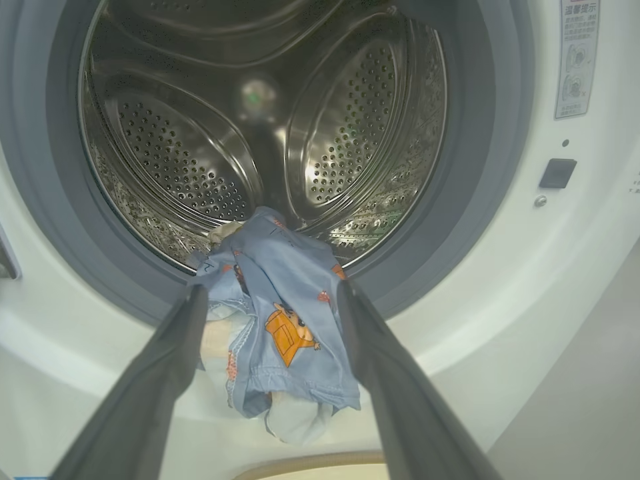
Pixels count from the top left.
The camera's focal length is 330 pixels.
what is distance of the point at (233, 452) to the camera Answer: Approx. 32.9 centimetres
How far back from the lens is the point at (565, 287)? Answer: Approx. 29.6 centimetres
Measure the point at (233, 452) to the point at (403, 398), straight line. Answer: Approx. 34.8 centimetres
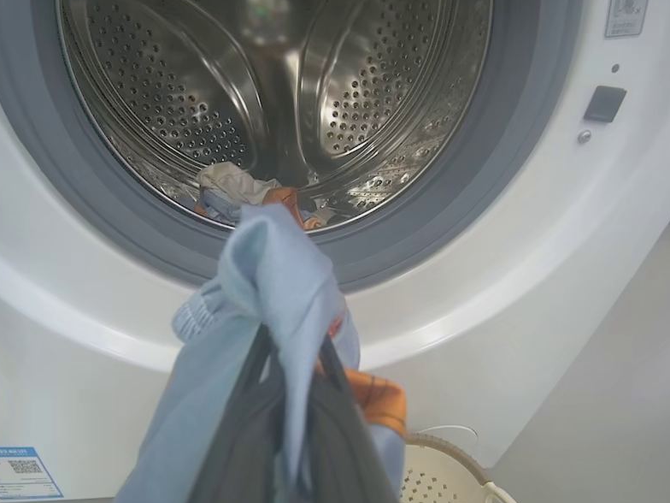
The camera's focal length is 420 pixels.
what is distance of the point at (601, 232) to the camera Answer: Approx. 32.8 centimetres
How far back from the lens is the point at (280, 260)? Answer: Approx. 9.3 centimetres
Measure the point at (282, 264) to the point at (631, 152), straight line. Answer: Approx. 30.9 centimetres
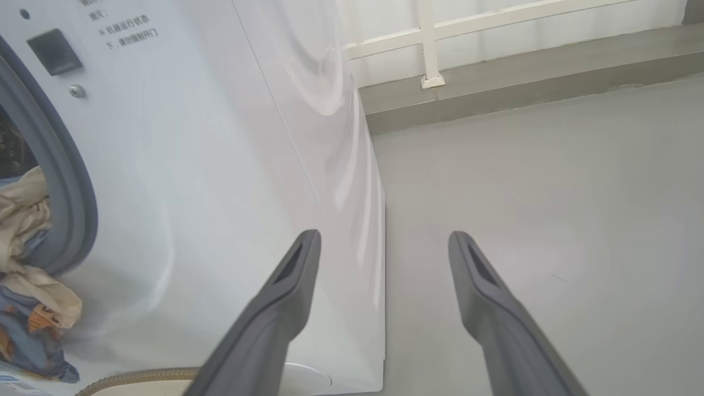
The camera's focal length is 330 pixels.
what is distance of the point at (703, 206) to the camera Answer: Approx. 51.4 centimetres
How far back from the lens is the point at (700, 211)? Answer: Approx. 51.0 centimetres
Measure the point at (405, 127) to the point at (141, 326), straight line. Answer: Approx. 89.1 centimetres
